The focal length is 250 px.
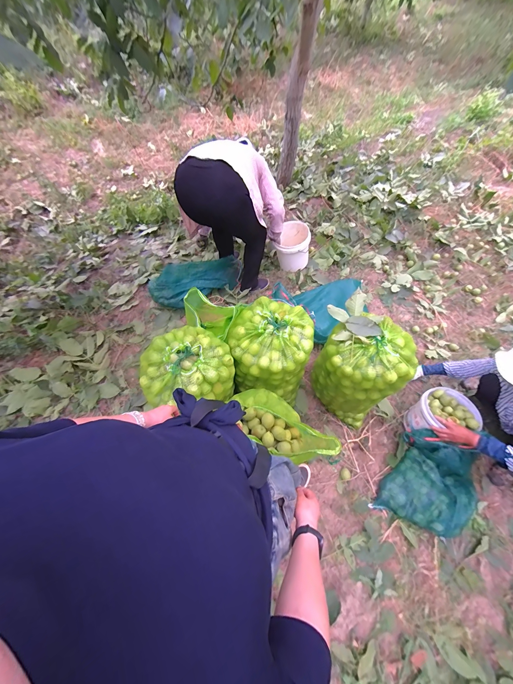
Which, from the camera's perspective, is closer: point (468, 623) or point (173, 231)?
point (468, 623)

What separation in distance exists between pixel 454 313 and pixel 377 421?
42.44 inches

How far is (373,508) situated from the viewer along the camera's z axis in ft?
3.942

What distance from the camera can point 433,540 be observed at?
3.781 ft

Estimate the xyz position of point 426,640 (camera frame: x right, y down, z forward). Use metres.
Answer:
(0.672, 1.180, 0.993)

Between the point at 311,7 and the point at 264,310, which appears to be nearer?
the point at 264,310

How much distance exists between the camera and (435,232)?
86.74 inches

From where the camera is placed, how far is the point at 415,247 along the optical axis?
2079 mm

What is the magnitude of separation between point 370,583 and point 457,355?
1368 mm

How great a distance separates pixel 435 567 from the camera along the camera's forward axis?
108.9cm

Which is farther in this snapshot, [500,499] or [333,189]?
[333,189]

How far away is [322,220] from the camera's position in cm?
217.7

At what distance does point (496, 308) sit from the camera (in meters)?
1.834

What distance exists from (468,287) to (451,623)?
1962 millimetres

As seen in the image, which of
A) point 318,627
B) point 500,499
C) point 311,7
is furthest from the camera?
point 311,7

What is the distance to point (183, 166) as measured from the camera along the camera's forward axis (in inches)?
46.12

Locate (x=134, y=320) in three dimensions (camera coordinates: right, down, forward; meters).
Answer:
(-0.829, -0.143, 1.714)

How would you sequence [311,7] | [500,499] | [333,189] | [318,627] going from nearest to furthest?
[318,627] → [500,499] → [311,7] → [333,189]

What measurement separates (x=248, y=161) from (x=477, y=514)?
2085 millimetres

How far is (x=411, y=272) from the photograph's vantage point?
1.960m

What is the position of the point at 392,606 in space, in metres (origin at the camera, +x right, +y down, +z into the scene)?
(0.568, 1.102, 1.049)

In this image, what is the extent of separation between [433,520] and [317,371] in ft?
2.772

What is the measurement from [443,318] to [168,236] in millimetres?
2419
